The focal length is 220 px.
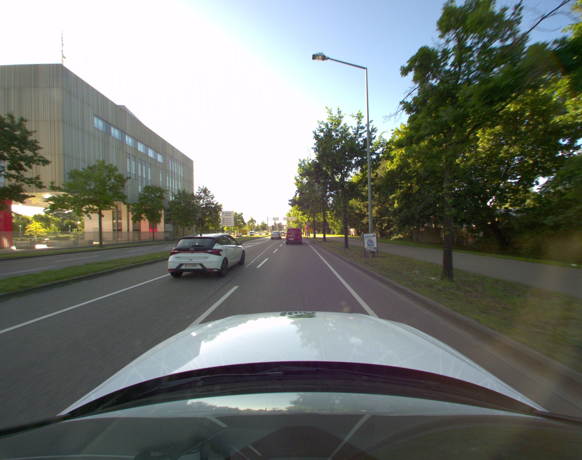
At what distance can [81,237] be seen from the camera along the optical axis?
3000 cm

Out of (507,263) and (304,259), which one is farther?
(304,259)

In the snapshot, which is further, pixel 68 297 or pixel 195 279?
pixel 195 279

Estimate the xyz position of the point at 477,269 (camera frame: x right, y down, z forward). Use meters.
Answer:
(5.72, 1.27, 6.84)

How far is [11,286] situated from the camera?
5.27 meters

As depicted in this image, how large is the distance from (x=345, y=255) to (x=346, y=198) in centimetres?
871

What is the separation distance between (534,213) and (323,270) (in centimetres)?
1222

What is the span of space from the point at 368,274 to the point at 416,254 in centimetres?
522

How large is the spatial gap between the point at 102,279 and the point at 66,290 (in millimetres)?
1288

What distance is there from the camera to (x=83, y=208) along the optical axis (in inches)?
969

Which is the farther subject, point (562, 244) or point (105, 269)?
point (562, 244)

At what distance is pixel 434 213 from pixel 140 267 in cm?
1659

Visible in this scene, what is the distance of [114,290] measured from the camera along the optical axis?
5773 millimetres

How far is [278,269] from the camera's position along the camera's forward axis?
850 centimetres

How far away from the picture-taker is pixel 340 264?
372 inches

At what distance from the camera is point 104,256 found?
15.8 meters

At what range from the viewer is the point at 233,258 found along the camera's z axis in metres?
8.40

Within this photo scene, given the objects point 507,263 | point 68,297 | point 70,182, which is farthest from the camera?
point 70,182

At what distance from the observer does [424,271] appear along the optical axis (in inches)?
274

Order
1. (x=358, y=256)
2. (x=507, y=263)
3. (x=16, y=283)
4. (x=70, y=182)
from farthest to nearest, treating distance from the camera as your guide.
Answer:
(x=70, y=182) → (x=358, y=256) → (x=507, y=263) → (x=16, y=283)

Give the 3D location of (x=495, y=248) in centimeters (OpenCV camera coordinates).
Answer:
(1440, 140, 1563)

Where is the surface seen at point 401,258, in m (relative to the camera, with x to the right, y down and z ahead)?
(4.72, 1.31, 9.69)

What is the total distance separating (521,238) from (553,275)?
25.5 ft
